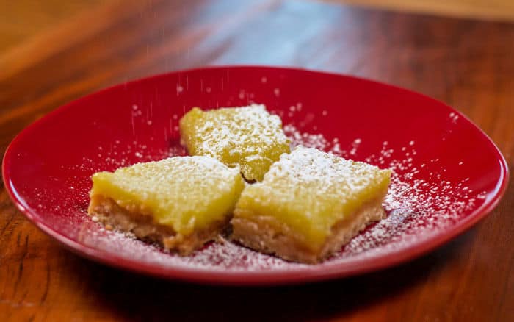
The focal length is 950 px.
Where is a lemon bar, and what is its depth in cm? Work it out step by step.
Position in the image: (310, 205)
Edge pixels: (233, 230), (389, 179)
Size in pixels = √((389 - 233)² + (230 - 179)²) = 164 px
True size ≈ 6.9 cm
Depth = focal length × true size / size in pixels = 950 × 6.9 / 164 = 40.0 cm
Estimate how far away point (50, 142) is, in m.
0.463
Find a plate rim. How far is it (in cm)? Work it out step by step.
Position in the image: (259, 274)
Edge pixels: (9, 197), (483, 215)
Size in pixels = √((483 - 9)² + (215 - 197)²) = 474 px
True size ≈ 17.8 cm
Depth = focal length × true size / size in pixels = 950 × 17.8 / 474 = 35.7 cm
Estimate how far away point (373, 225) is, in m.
0.421
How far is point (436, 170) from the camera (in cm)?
45.5
